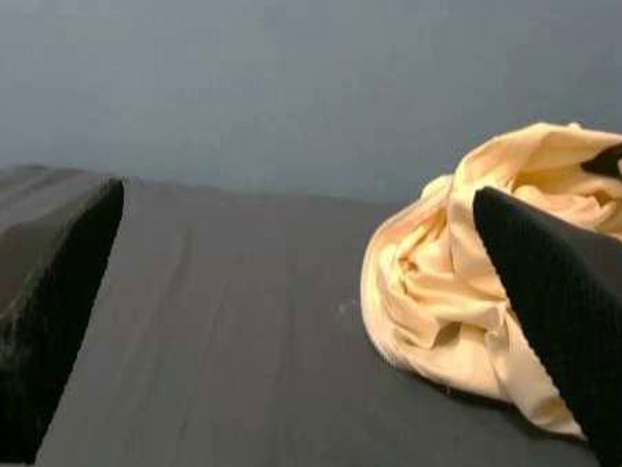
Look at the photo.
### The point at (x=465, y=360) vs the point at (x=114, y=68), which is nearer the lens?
The point at (x=465, y=360).

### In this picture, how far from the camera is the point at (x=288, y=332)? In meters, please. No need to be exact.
0.43 m.

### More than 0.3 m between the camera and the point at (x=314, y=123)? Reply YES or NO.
YES.

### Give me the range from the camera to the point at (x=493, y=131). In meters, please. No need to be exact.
0.69 m.

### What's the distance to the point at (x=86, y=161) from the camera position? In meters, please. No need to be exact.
0.73 m.

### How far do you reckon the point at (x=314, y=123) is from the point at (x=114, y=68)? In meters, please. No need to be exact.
0.33 m.

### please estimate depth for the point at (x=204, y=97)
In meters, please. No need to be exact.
0.69 m.

